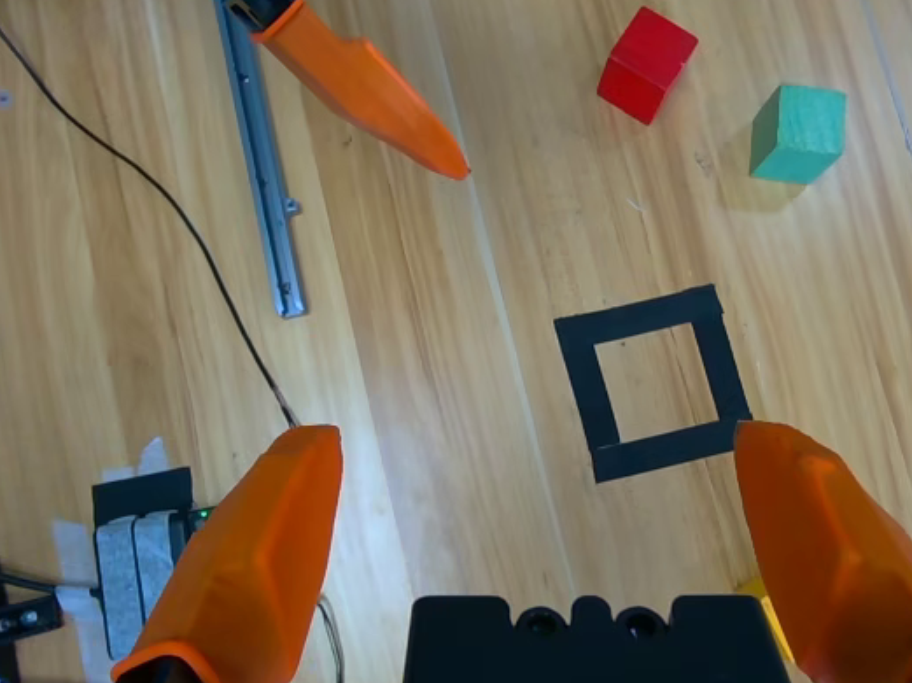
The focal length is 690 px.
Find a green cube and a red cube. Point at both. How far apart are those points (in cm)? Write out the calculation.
Green cube: pixel (799, 123), depth ≈ 39.7 cm
Red cube: pixel (650, 53), depth ≈ 39.7 cm
Difference across the image ≈ 9.6 cm
Depth difference = 39.7 − 39.7 = 0.0 cm
Straight-line distance = √(difference across the image² + depth difference²) = √(9.6² + 0.0²) = 9.6 cm
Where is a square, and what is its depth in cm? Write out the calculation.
Location: (615, 459)
Opposite edges: (636, 303), (675, 463)
Size in the image = √((675 − 636)² + (463 − 303)²) = 165 px
Real size ≈ 10.0 cm
Distance from the camera = focal length × real size ÷ size in the image = 690 × 10.0 ÷ 165 = 41.8 cm
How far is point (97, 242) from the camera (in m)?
0.406
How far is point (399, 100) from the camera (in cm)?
19.1
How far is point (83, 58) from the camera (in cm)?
41.8
